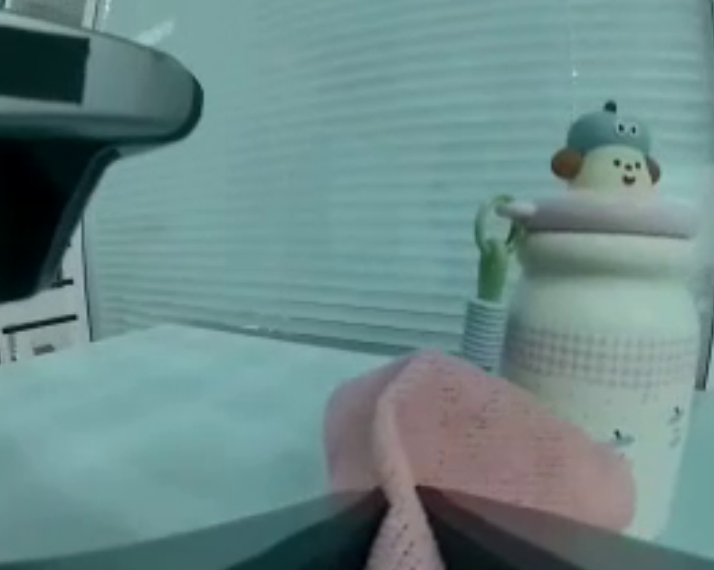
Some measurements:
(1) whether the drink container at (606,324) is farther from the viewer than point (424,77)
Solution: No.
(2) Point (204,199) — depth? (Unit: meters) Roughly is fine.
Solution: It's about 0.63 meters away.
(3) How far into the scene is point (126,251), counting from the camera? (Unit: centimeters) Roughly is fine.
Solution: The depth is 75 centimeters.
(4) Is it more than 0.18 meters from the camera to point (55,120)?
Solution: No.
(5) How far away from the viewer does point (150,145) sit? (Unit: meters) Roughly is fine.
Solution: The camera is 0.13 meters from point (150,145).
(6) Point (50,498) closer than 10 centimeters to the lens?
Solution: No.
